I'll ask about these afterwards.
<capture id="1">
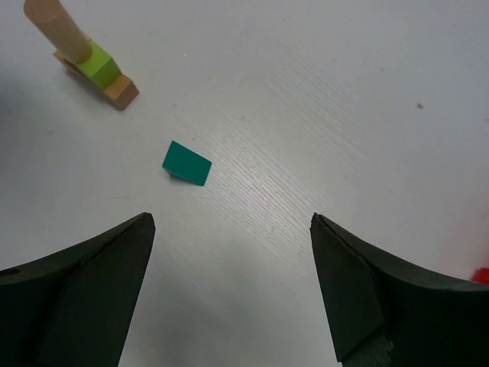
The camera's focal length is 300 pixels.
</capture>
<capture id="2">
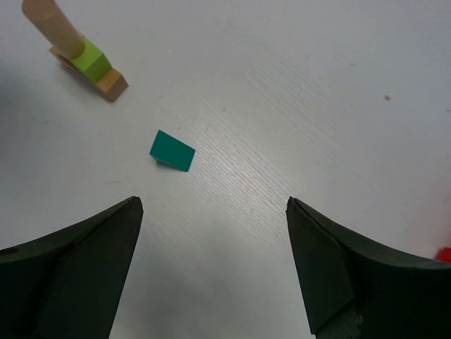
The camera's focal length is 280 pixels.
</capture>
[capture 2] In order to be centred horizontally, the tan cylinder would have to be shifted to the right.
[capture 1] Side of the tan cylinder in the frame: left.
